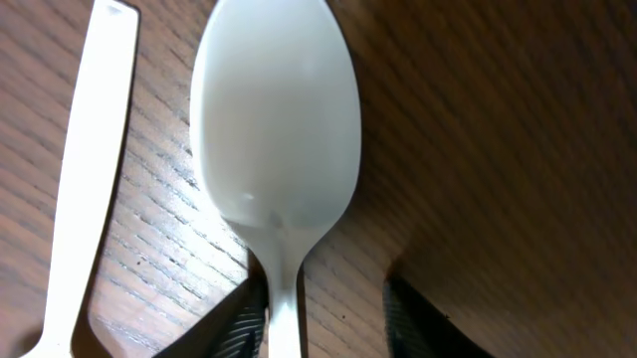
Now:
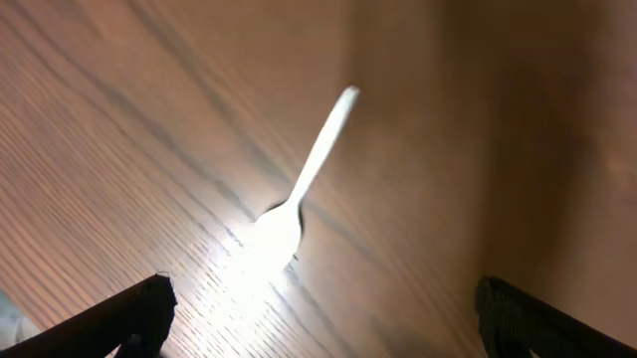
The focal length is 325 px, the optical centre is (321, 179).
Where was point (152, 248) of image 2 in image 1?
out of view
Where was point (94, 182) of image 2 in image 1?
out of view
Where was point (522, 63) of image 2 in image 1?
out of view
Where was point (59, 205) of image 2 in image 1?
out of view
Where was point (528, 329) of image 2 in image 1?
on the gripper
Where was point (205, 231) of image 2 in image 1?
out of view
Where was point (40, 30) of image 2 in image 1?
out of view
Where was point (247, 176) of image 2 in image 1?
out of view
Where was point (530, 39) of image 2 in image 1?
out of view
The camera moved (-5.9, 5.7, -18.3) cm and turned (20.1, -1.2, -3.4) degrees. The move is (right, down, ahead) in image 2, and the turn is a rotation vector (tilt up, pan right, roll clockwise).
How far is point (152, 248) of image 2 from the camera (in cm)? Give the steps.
Same point in image 1: out of view, so can't triangulate
Depth by eye ≈ 27.4 cm
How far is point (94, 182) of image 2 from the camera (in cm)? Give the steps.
Same point in image 1: out of view, so can't triangulate
Depth by eye ≈ 26.9 cm
